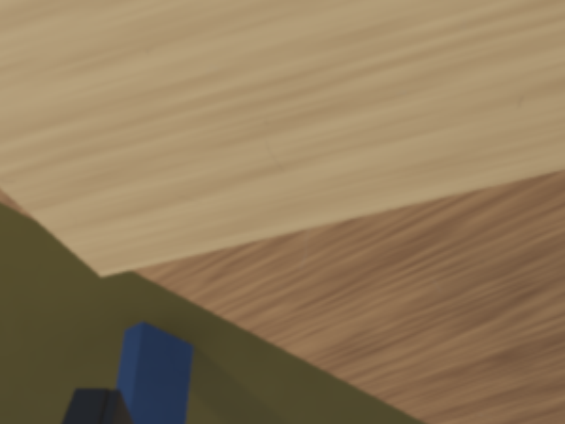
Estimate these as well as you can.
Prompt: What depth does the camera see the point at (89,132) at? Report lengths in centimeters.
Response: 35.4

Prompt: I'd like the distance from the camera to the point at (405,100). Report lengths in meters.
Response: 0.332

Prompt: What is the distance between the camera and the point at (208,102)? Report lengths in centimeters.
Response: 33.7

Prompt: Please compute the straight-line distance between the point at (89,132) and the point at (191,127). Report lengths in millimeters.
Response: 40

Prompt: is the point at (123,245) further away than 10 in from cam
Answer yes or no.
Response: yes

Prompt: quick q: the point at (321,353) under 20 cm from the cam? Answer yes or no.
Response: no

